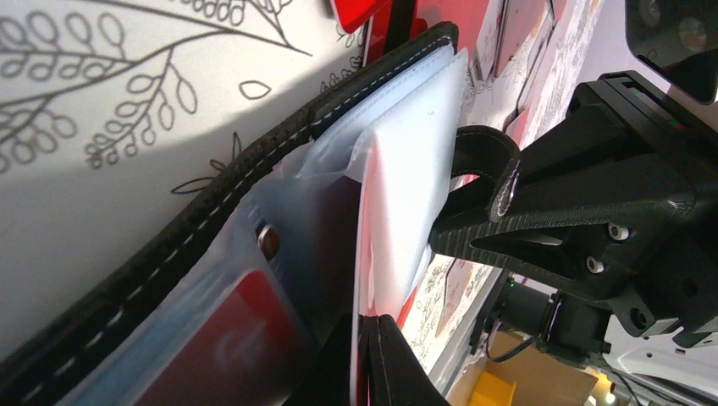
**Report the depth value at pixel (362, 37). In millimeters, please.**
80 mm

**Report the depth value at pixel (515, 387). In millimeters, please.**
853 mm

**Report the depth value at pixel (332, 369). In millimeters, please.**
64 mm

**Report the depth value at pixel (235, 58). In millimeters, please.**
56 mm

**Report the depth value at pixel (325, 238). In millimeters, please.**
82 mm

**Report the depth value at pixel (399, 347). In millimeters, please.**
72 mm

